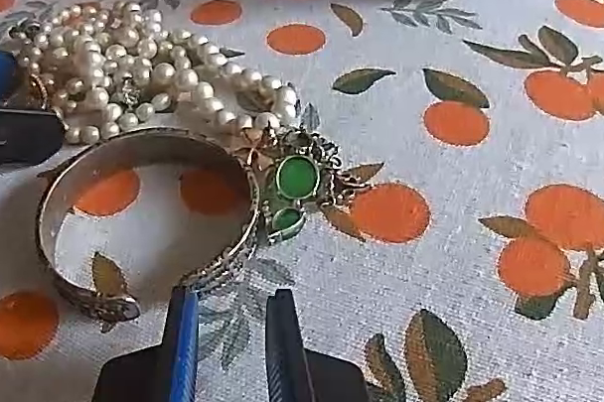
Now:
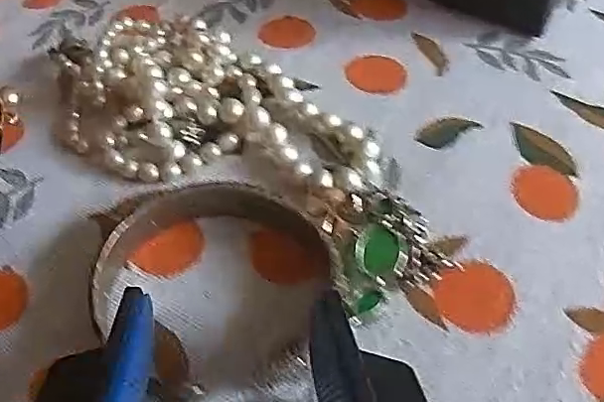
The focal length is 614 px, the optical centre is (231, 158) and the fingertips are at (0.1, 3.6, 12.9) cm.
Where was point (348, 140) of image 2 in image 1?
[269, 92]
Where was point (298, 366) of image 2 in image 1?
[226, 280]
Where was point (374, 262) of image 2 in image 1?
[292, 187]
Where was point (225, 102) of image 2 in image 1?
[157, 67]
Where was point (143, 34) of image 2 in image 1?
[83, 19]
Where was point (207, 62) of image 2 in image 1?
[141, 38]
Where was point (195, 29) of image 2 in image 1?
[130, 11]
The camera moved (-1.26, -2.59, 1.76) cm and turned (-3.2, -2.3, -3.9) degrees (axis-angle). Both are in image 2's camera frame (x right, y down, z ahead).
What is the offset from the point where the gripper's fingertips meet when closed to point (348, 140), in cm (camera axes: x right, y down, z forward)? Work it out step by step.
Same point in image 1: (269, 92)
Lens distortion: small
Without the rotation = (269, 92) rotated by (3.2, 2.3, 3.9) degrees = (300, 60)
Disparity in y = 60 - 140 = -80 px
Pixels from centre = 60 - 158 = -98 px
Depth = (focal length · move down - pixels from centre · move ahead) / disparity = (614 · (-2.59) - (-98) · 1.76) / (-80) = (-1590.26 - (-172.48)) / (-80) = -1417.78 / (-80) = 17.7 cm
Right of the camera = (x - centre x) · depth / focal length = (348 - 231) · 17.7 / 614 = 3.4 cm
Down from the camera = (y - centre y) · depth / focal length = (140 - 158) · 17.7 / 614 = -0.5 cm
Offset = (right, down, depth) - fingertips = (3.4, -0.5, 17.7) - (0.1, 3.6, 12.9) = (3.3, -4.1, 4.8) cm
Between the fingers? no
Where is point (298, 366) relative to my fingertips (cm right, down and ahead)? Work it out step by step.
Same point in image 1: (226, 280)
Lens distortion: small
Without the rotation = (226, 280) rotated by (3.2, 2.3, 3.9) degrees = (244, 245)
Disparity in y = 245 - 366 = -121 px
Pixels from centre = 245 - 158 = 87 px
Depth = (focal length · move down - pixels from centre · move ahead) / disparity = (614 · (-2.59) - 87 · 1.76) / (-121) = (-1590.26 - 153.12) / (-121) = -1743.38 / (-121) = 14.4 cm
Right of the camera ≈ 1.7 cm
Down from the camera ≈ 5.1 cm
Offset = (right, down, depth) - fingertips = (1.7, 5.1, 14.4) - (0.1, 3.6, 12.9) = (1.6, 1.5, 1.5) cm
Between the fingers? maybe
